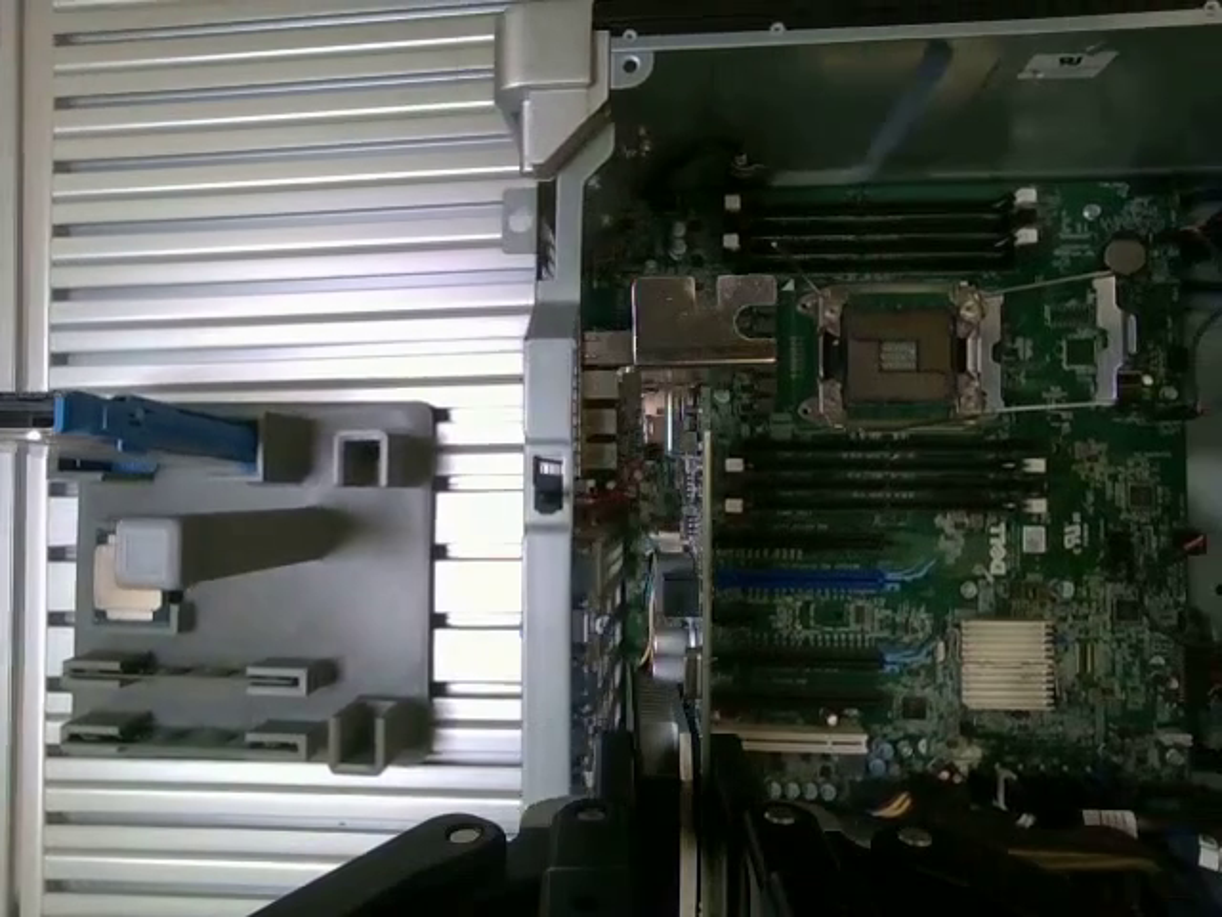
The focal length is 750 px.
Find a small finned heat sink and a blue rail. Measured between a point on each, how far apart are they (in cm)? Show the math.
Small finned heat sink: pixel (1007, 661), depth ≈ 37.2 cm
Blue rail: pixel (155, 430), depth ≈ 32.7 cm
Gap in the image plane ≈ 41.3 cm
Depth gap = 37.2 - 32.7 = 4.5 cm
Total distance = sqrt(gap in the image plane^2 + depth gap^2) = sqrt(41.3^2 + 4.5^2) = 41.5 cm
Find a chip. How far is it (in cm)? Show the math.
Location: (144, 570)
Edge pixels: (146, 518), (146, 587)
Size in pixels = 587 - 518 = 69 px
Real size ≈ 2.7 cm
Distance from the camera = focal length * real size / size in pixels = 750 * 2.7 / 69 = 29.3 cm
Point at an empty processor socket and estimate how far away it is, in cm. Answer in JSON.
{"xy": [898, 352], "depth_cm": 39.0}
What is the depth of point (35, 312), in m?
0.465
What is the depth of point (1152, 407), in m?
0.378
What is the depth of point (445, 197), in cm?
44.1
